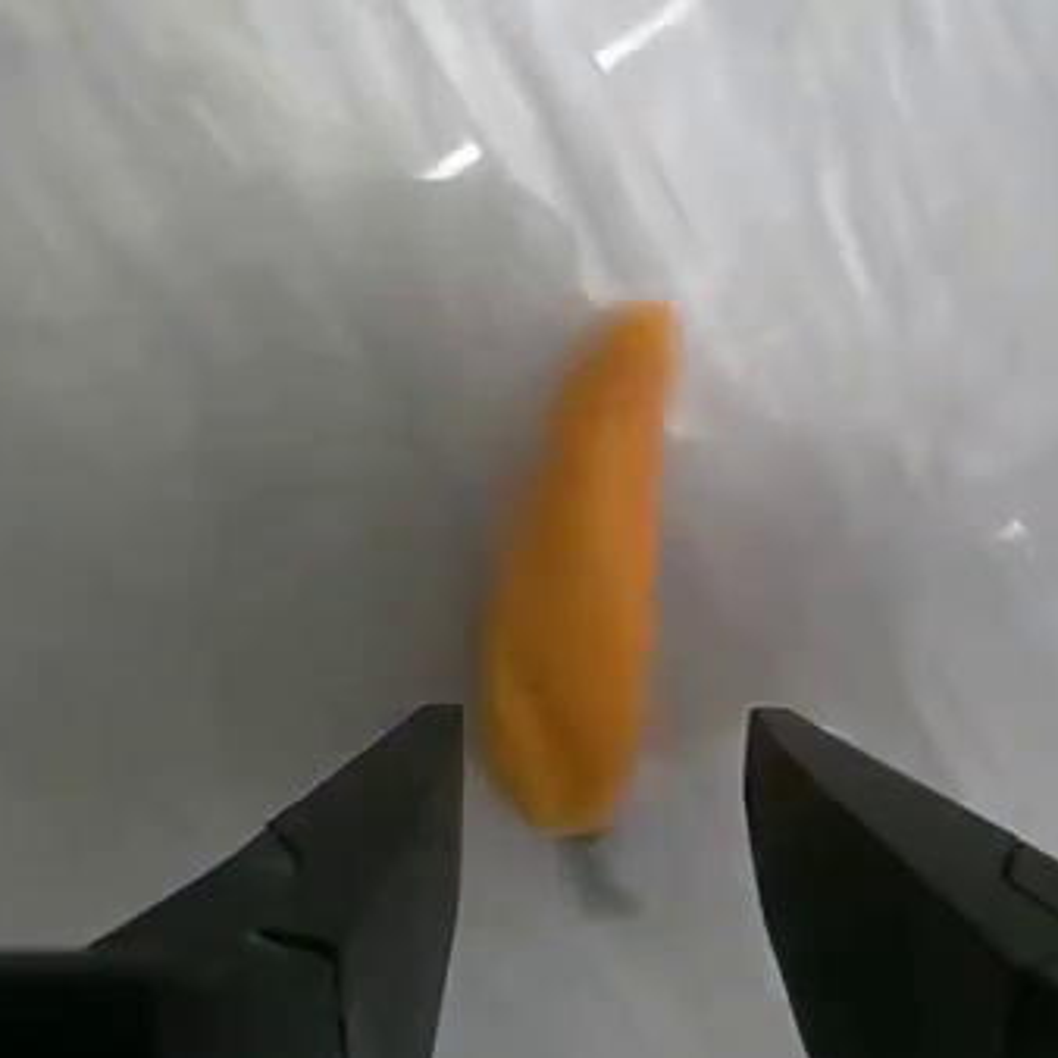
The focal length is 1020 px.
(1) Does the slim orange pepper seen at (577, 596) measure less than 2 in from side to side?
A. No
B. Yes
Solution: B
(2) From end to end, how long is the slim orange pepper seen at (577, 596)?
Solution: 2 in
